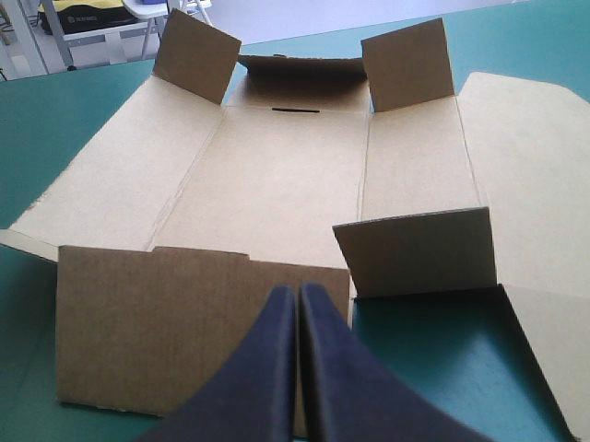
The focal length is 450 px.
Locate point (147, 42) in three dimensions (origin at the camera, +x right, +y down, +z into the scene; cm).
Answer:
(-81.8, -88.4, 260.0)

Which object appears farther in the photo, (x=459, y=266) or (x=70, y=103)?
(x=70, y=103)

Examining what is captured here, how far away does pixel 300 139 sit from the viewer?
482 mm

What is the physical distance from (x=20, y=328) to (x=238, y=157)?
0.763 ft

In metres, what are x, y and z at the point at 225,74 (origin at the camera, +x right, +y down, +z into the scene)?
(-0.071, -0.134, 0.490)

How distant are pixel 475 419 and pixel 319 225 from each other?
183 mm

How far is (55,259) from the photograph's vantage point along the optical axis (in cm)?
31.4

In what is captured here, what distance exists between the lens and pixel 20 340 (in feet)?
1.058

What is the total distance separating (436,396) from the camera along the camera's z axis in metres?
0.280

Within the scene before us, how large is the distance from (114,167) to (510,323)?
329 mm

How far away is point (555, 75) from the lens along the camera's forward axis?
0.594 metres

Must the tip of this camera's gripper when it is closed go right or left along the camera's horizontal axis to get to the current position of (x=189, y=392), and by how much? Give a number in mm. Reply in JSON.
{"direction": "left", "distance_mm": 60}

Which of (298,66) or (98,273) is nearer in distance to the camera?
(98,273)

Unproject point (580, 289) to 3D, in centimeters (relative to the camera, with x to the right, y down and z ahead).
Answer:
(21.3, 6.7, 34.0)

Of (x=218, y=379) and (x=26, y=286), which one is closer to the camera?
(x=218, y=379)

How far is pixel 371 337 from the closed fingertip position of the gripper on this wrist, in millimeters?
211

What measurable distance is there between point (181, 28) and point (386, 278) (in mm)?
325

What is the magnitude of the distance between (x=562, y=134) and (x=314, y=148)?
26.5 centimetres

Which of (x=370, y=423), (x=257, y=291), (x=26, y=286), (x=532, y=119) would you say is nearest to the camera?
(x=370, y=423)

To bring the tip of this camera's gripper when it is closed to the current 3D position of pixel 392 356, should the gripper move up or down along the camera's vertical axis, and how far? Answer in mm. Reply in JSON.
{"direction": "down", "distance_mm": 73}

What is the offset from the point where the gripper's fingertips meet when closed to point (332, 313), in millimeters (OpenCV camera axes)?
(7, -7, -22)

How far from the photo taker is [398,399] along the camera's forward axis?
0.224ft

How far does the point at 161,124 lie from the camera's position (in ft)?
1.482

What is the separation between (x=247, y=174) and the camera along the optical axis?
0.437 m

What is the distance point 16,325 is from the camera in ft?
1.090

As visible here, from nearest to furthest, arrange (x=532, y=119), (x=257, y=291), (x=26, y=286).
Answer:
(x=257, y=291), (x=26, y=286), (x=532, y=119)

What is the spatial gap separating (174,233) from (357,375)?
0.327 metres
